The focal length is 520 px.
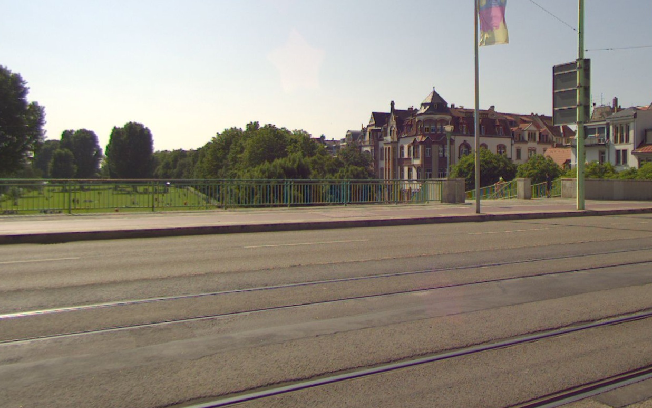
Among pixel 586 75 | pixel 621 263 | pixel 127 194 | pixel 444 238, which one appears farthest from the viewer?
pixel 586 75

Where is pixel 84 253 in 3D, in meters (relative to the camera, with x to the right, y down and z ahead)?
(-4.26, 0.83, 9.92)

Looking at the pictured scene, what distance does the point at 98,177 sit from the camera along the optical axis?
1798 centimetres

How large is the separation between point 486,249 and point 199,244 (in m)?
5.65

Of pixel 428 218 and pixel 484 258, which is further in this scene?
pixel 428 218

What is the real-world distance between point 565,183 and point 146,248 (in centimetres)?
2443

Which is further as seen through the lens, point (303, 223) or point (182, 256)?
point (303, 223)

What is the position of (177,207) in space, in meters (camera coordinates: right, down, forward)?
(-5.05, 0.08, 18.66)

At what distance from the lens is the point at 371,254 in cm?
861

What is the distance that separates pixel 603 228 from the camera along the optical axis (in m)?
13.2

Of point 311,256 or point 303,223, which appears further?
point 303,223

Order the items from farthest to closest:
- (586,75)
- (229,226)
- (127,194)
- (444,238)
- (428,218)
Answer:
(586,75) → (127,194) → (428,218) → (229,226) → (444,238)

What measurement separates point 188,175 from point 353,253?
11160 mm

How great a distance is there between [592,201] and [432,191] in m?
7.53

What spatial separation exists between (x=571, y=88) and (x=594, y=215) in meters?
6.43

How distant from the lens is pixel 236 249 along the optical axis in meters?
10.1

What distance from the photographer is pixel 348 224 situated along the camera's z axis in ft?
50.6

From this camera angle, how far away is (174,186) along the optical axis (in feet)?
61.2

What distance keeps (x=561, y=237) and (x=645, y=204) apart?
13591 millimetres

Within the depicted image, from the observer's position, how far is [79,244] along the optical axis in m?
11.4

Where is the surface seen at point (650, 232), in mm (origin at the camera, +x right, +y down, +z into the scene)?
(7597, 659, 11434)

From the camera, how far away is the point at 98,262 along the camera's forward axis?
9.06 metres

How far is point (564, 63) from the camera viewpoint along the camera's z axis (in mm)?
21269
